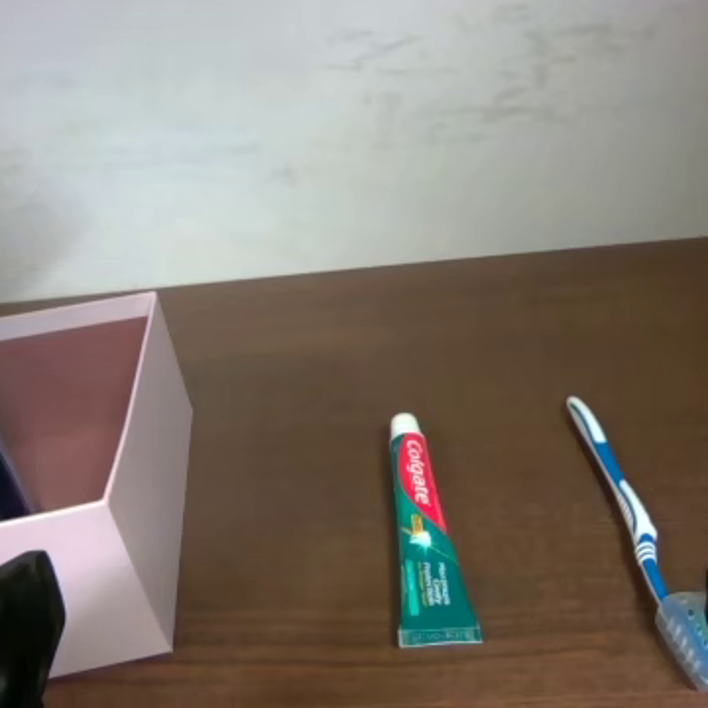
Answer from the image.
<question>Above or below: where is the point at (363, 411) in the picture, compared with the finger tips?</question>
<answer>Above.</answer>
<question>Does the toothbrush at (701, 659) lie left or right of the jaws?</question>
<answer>right</answer>
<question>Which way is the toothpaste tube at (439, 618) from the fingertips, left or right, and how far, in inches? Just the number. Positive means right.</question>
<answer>+1.2</answer>
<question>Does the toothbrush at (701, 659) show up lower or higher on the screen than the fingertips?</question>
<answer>Lower.</answer>
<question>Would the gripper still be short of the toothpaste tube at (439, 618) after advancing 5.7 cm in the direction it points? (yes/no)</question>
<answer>Yes.</answer>
